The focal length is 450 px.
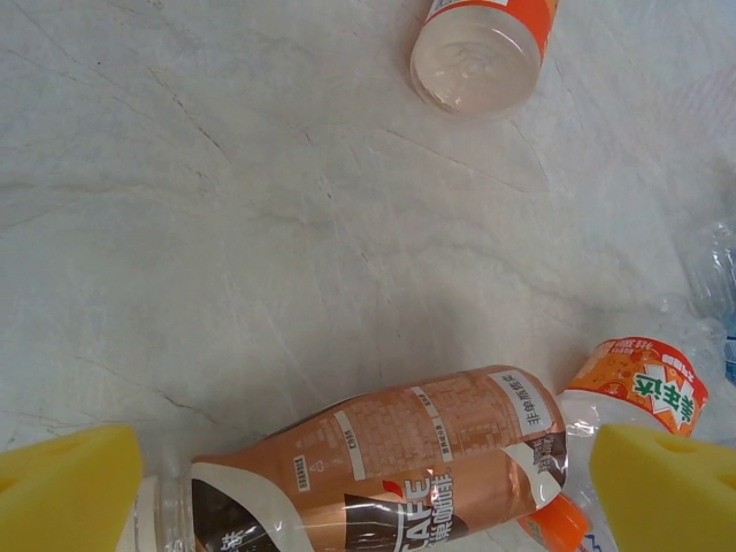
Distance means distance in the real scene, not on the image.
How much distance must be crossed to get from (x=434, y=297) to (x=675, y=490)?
0.520 ft

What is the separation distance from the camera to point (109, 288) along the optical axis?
0.161 metres

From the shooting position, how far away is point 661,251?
324mm

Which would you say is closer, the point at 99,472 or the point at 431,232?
the point at 99,472

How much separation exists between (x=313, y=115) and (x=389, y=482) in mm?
155

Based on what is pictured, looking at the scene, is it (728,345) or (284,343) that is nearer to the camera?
(284,343)

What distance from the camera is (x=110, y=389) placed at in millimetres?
158

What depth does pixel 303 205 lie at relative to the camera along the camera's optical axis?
0.198 m

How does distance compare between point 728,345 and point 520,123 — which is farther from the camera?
point 728,345

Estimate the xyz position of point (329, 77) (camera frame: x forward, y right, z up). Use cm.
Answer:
(21.0, -1.5, 9.3)

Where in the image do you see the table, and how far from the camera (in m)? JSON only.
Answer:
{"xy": [230, 230], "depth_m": 0.183}

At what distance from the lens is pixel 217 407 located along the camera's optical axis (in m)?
0.174

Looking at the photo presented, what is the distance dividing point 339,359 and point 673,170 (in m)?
0.310

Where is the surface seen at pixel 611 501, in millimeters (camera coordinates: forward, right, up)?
(87, 49, -44)

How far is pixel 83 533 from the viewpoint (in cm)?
7.6

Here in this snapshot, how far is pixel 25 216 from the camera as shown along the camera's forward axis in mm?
151

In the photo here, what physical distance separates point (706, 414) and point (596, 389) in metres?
0.175

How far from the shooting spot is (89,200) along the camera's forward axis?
160 mm
